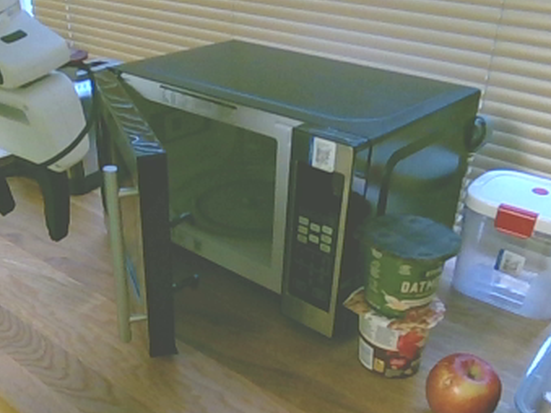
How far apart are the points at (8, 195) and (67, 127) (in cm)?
18.1
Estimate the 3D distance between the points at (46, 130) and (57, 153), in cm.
2.2
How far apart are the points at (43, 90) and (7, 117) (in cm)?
5.7
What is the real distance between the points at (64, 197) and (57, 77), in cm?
12.8
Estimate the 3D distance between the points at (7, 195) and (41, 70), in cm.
20.7
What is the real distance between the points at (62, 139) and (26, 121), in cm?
3.6
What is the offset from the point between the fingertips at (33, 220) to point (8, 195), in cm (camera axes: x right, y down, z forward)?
-3.0, -2.7, 1.5
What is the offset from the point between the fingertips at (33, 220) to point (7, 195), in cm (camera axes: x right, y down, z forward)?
-3.1, -2.7, 1.4
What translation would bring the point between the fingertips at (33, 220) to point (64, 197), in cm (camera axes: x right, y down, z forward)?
4.4, -1.9, -4.9
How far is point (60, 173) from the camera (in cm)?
59.4
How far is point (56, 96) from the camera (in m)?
0.52
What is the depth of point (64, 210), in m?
0.62
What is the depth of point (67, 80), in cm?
52.9
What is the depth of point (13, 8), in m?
0.52
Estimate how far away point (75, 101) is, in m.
0.53
